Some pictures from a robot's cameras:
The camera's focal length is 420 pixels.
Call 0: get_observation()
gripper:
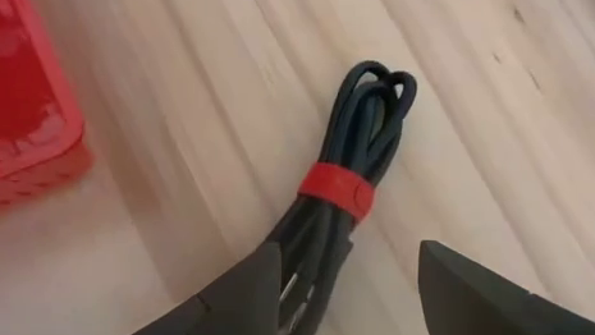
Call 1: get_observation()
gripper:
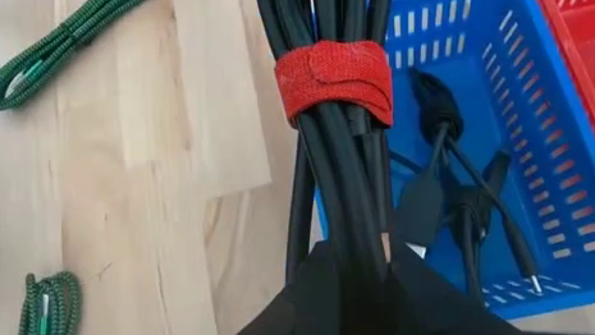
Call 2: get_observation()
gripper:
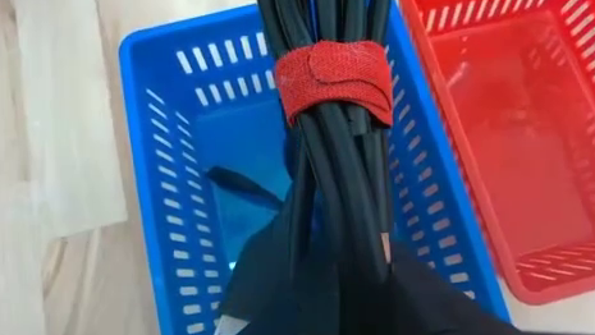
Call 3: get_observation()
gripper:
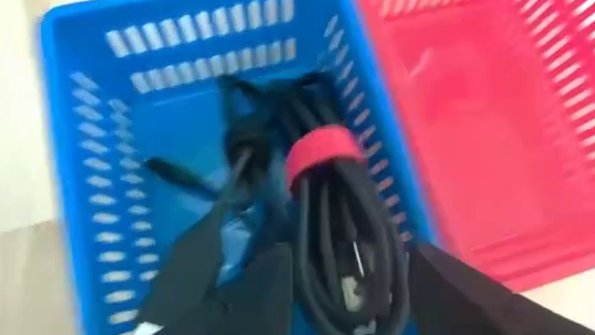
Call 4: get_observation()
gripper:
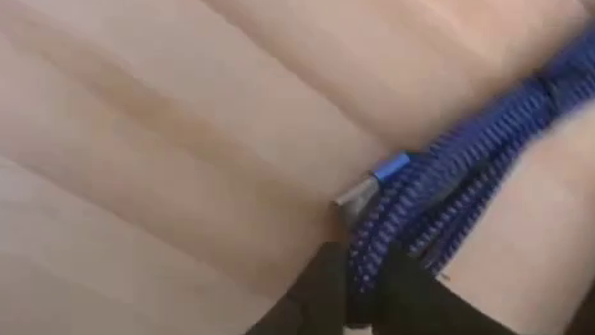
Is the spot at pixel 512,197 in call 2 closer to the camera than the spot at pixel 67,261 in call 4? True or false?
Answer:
false
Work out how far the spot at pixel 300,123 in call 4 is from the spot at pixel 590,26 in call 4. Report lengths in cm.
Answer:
8.6 cm
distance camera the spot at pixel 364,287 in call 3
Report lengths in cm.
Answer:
12.6 cm
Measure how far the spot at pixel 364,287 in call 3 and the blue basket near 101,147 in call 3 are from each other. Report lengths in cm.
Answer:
11.1 cm
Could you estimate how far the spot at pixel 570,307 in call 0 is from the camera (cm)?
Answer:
17.8 cm
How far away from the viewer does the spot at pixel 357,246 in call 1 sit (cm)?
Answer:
8.4 cm
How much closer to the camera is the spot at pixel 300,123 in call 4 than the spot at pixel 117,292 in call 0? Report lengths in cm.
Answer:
6.6 cm
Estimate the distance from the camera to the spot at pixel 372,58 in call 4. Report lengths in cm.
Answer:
9.4 cm
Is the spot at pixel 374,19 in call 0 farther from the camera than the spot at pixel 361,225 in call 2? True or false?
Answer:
true
